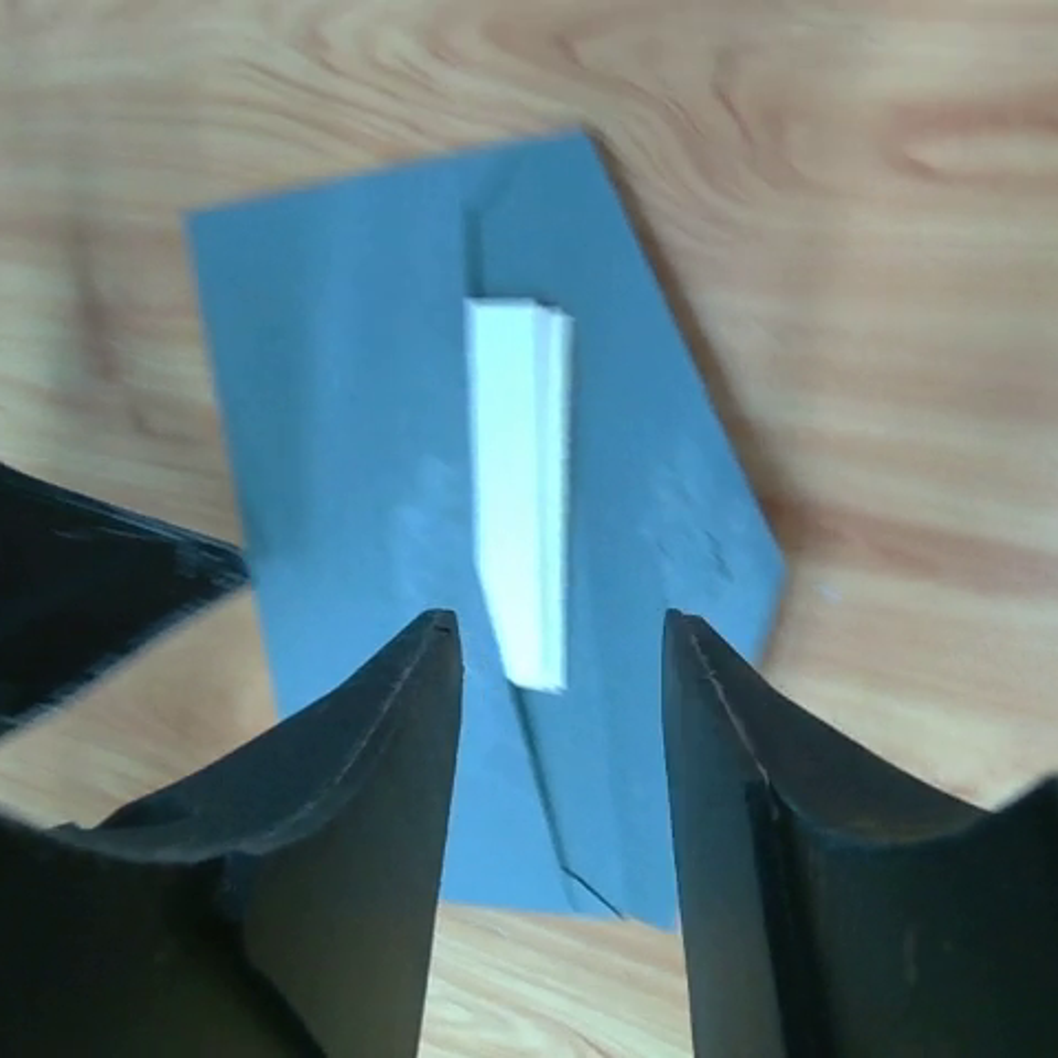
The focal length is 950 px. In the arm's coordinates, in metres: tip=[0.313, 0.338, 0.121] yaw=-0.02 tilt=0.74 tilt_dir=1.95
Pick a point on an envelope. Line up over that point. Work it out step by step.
Envelope: pixel (344, 265)
Where the gripper would land: (676, 514)
Gap right in the image ≈ -0.095 m
Gap up in the image ≈ 0.065 m
Image right, in the arm's axes = (cos(yaw), sin(yaw)) = (cos(-0.02), sin(-0.02)) = (1.000, -0.020)
Image up, in the arm's axes = (-sin(yaw), cos(yaw)) = (0.020, 1.000)
Move = gap right × image right + gap up × image up = -0.095 × (1.000, -0.020) + 0.065 × (0.020, 1.000) = (-0.094, 0.067) m
Goal = tip + move = (0.313, 0.338) + (-0.094, 0.067) = (0.219, 0.405) m
Length of the move = √((-0.094)² + 0.067²) = 0.115 m
Already lined up (within 0.02 m)? 0.115 ≥ 0.02, so no
